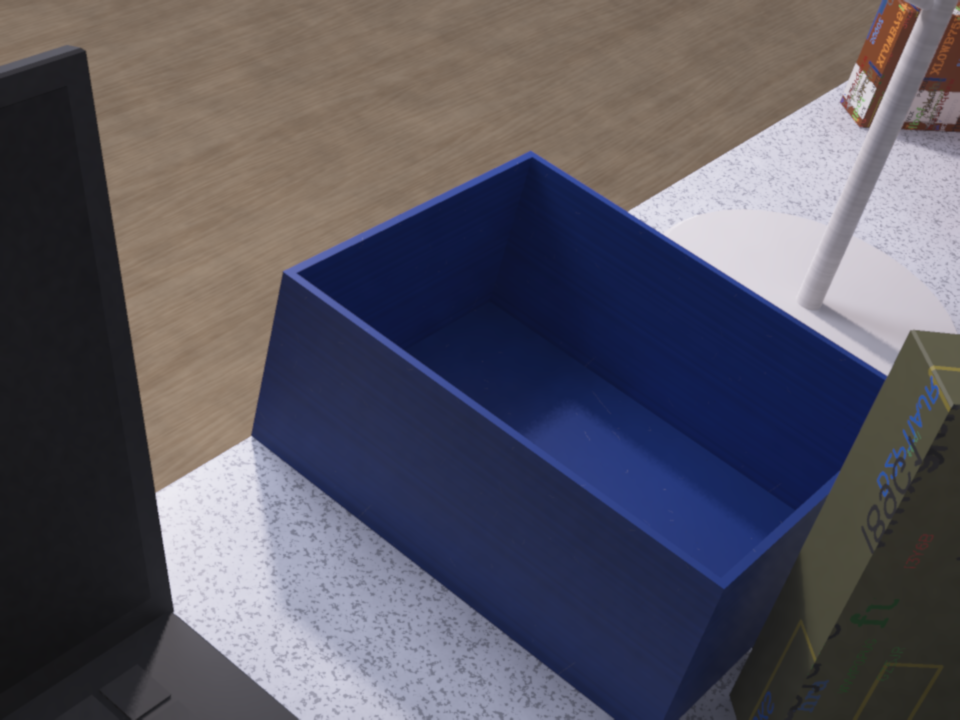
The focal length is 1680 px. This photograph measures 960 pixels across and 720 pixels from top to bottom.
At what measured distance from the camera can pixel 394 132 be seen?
2.228 m

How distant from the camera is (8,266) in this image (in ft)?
1.561

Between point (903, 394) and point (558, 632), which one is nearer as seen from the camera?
point (903, 394)

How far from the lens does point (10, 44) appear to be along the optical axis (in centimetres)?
217.8

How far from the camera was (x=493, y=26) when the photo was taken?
252.5cm

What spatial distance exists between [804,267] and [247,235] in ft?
4.068

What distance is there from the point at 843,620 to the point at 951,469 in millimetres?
68

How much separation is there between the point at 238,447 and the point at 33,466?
0.154 m

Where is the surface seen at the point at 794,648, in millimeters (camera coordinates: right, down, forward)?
(105, 96, 560)

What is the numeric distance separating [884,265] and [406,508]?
0.334 meters

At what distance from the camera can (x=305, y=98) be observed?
2243mm

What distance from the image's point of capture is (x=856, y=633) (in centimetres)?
53.8

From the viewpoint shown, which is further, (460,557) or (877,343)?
(877,343)

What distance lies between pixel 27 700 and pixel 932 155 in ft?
2.105

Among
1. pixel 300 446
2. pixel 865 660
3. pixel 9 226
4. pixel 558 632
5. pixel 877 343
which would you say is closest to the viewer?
pixel 9 226

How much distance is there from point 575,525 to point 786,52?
88.25 inches

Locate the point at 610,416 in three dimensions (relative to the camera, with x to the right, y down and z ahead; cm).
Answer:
(5.5, 2.4, 71.2)

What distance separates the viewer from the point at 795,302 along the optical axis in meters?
0.792

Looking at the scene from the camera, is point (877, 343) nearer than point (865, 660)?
No

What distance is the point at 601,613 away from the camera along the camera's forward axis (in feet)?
1.874

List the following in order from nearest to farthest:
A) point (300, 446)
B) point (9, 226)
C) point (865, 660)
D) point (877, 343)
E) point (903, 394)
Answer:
point (9, 226) → point (903, 394) → point (865, 660) → point (300, 446) → point (877, 343)

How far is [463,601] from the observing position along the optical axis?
614 millimetres

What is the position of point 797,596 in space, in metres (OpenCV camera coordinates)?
(0.106, 0.079, 0.561)
